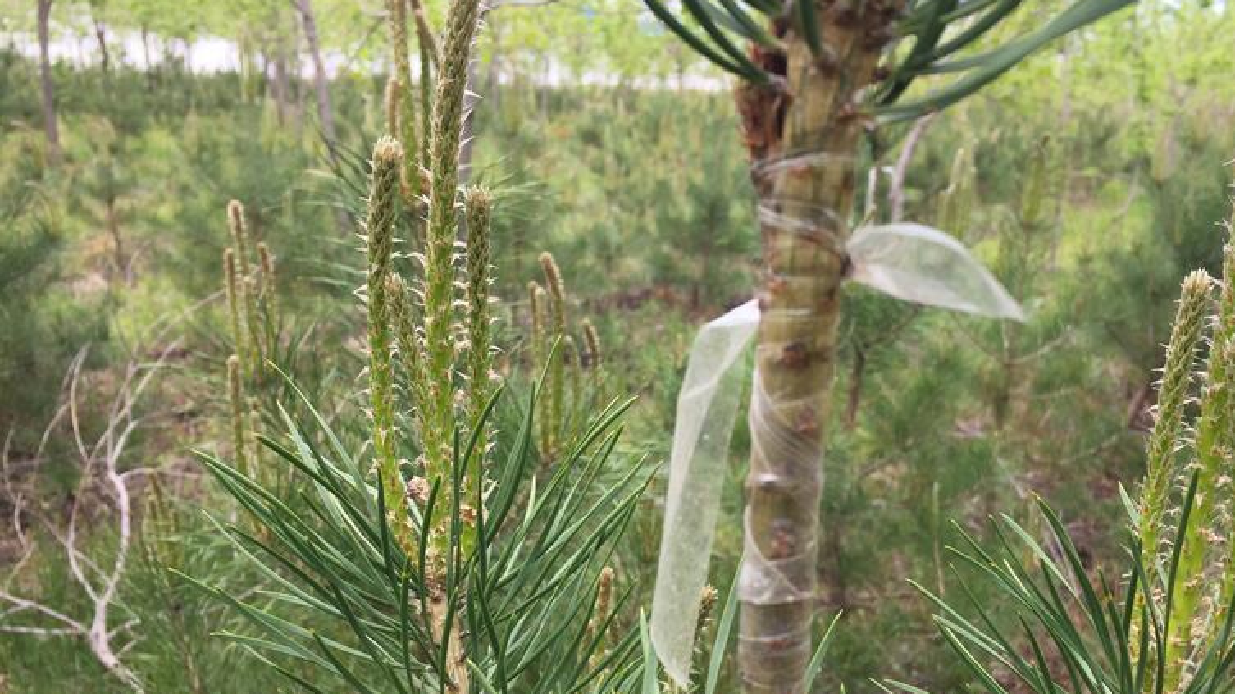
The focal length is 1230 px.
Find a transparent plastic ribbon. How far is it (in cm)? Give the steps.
Location: (720, 396)
Edges: (651, 637), (917, 223)
Apparent span = sqrt((917 - 651)^2 + (637 - 223)^2) = 492 px
Actual span: about 11.9 cm
Distance = focal length * actual span / apparent span = 1230 * 11.9 / 492 = 29.8 cm
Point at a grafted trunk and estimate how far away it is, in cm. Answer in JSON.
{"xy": [791, 440], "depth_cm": 26.1}
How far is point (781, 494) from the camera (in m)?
0.27
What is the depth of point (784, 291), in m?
0.26
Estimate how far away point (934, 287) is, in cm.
26.6
